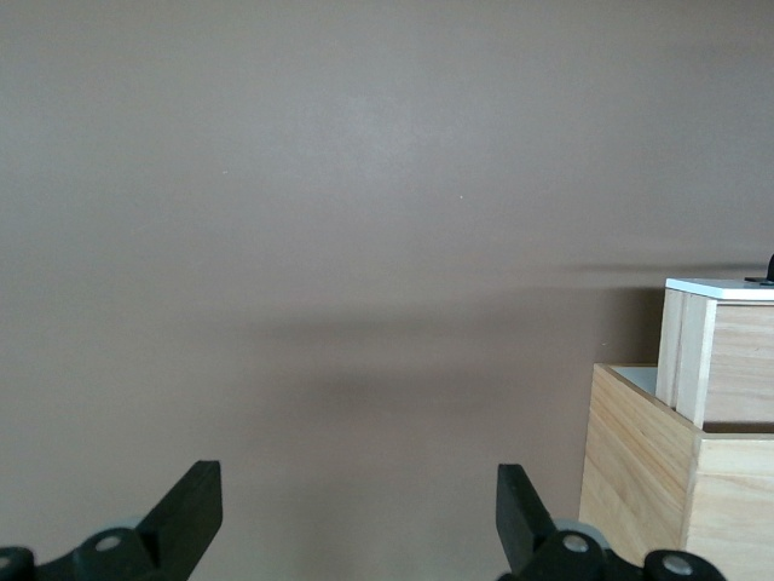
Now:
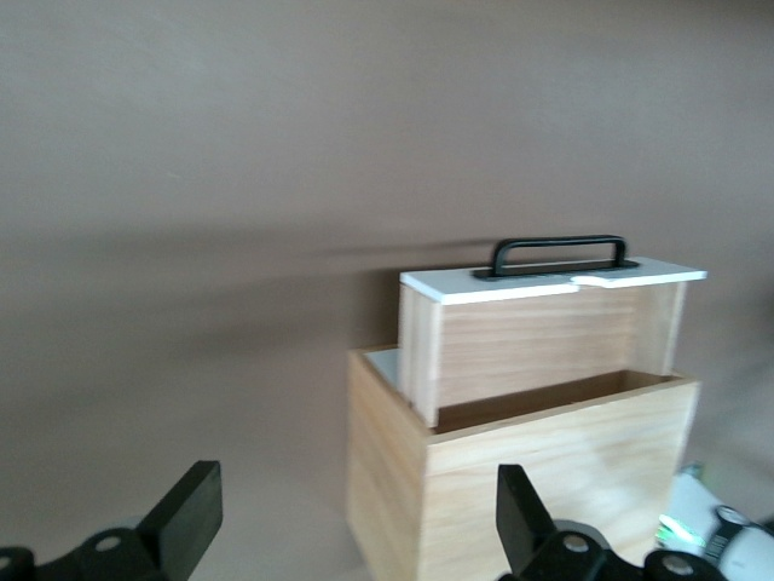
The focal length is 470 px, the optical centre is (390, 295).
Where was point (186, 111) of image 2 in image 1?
[479, 145]
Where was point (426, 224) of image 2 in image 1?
[682, 245]
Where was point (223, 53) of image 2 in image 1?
[511, 99]
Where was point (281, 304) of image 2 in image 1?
[535, 310]
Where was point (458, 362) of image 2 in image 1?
[725, 376]
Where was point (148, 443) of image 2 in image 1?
[413, 418]
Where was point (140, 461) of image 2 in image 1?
[406, 433]
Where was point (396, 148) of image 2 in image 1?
[655, 172]
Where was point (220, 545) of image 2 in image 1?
[456, 531]
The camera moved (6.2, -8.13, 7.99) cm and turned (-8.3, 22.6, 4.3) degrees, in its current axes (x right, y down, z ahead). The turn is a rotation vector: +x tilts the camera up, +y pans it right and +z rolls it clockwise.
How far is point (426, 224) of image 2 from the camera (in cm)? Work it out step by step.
In image 1: (682, 245)
Lens distortion: small
Without the rotation = (682, 245) rotated by (8.3, -22.6, -4.3) degrees = (465, 173)
Shift in y = 173 - 224 = -51 px
Pixels from centre = 173 - 295 = -122 px
Depth = (focal length × move down - pixels from centre × move ahead) / shift = (470 × (-8.13) - (-122) × 7.99) / (-51) = (-3821.1 - (-974.78)) / (-51) = -2846.32 / (-51) = 55.8 cm
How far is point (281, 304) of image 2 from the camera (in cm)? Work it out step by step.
In image 1: (535, 310)
Lens distortion: small
Without the rotation = (535, 310) rotated by (8.3, -22.6, -4.3) degrees = (343, 238)
Shift in y = 238 - 304 = -66 px
Pixels from centre = 238 - 295 = -57 px
Depth = (focal length × move down - pixels from centre × move ahead) / shift = (470 × (-8.13) - (-57) × 7.99) / (-66) = (-3821.1 - (-455.43)) / (-66) = -3365.67 / (-66) = 51.0 cm
